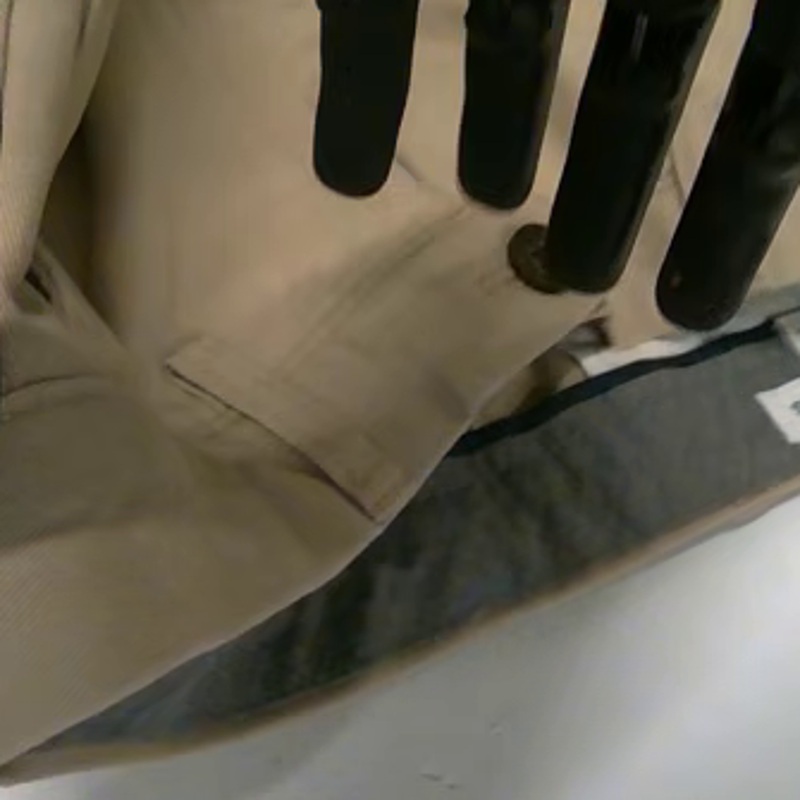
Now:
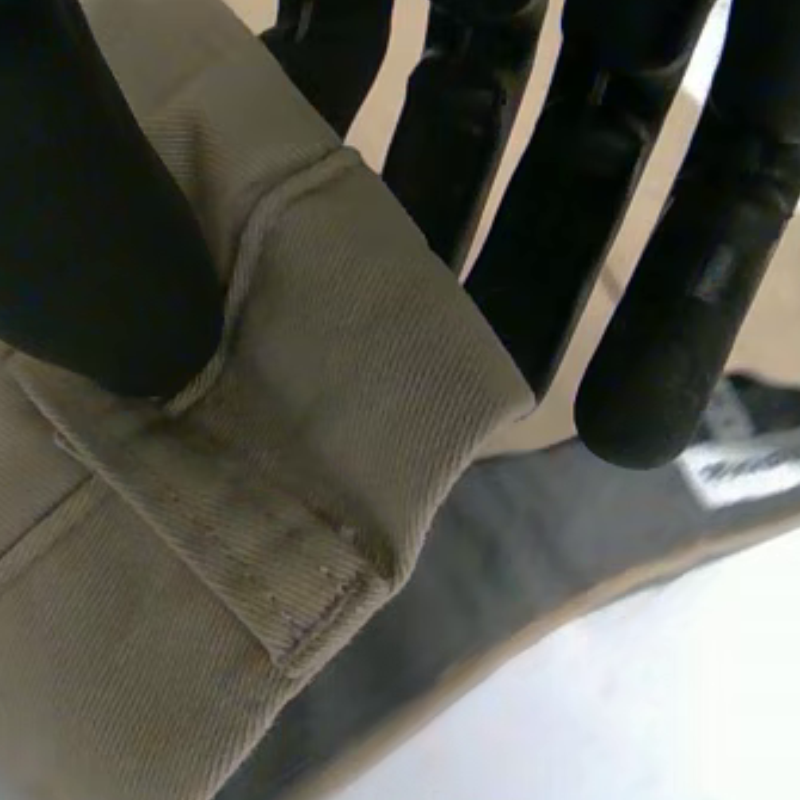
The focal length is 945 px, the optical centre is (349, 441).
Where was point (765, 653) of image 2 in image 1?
out of view
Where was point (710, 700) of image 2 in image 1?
out of view
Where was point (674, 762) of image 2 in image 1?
out of view
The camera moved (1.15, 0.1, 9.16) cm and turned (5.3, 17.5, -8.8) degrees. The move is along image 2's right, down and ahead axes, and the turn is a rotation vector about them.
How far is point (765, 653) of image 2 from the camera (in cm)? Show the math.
Match in image 1: out of view, so can't triangulate
Depth ≈ 21.5 cm
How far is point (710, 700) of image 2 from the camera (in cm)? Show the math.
Match in image 1: out of view, so can't triangulate
Depth ≈ 19.8 cm
